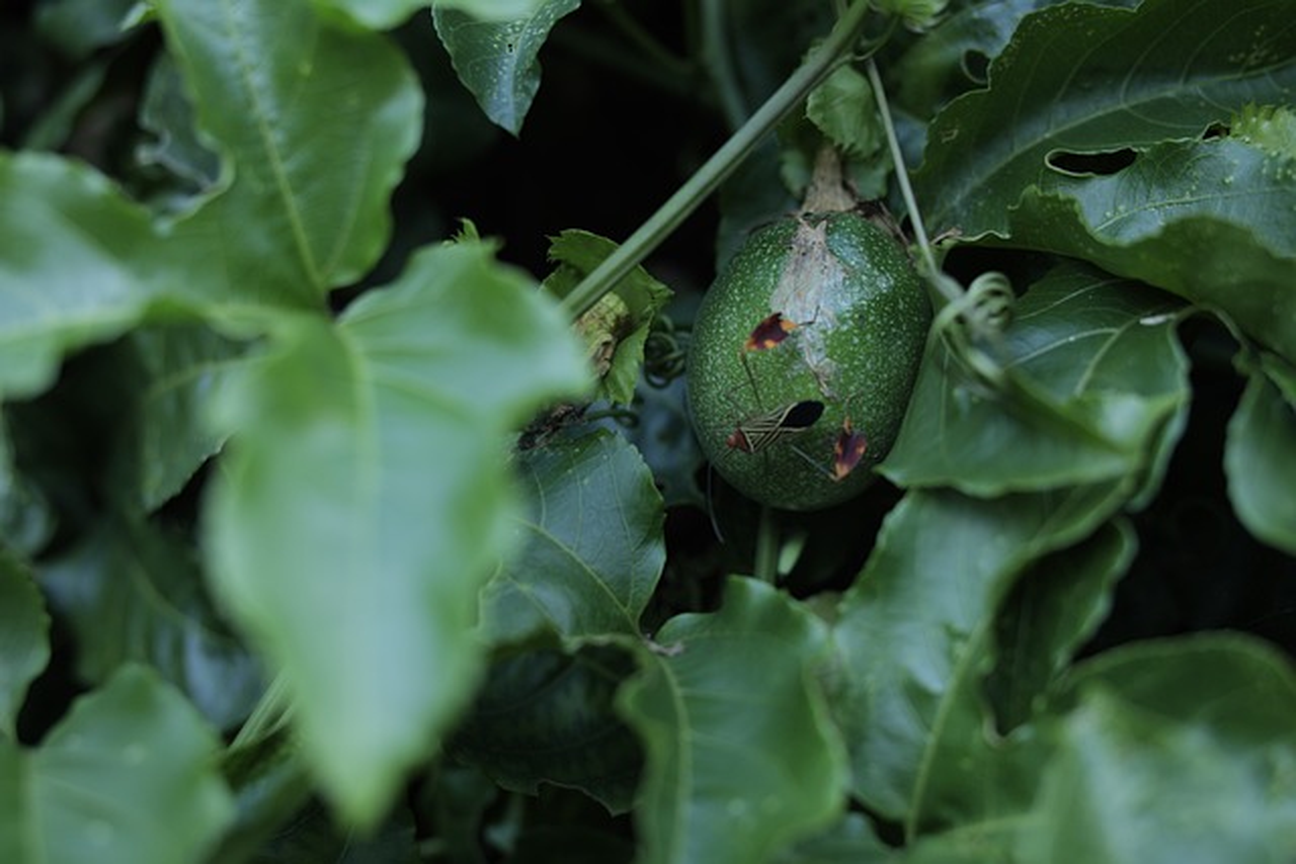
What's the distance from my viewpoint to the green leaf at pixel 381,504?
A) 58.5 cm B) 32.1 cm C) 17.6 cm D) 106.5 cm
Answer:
B)
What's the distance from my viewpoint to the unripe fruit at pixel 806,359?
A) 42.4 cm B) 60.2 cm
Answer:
A)
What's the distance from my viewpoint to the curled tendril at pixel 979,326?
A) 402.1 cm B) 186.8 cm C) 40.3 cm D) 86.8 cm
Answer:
C)
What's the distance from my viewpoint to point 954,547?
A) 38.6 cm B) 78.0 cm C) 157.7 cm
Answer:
A)
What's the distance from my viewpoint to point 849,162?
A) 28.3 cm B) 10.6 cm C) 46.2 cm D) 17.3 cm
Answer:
C)
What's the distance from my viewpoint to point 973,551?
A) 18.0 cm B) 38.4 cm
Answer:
B)
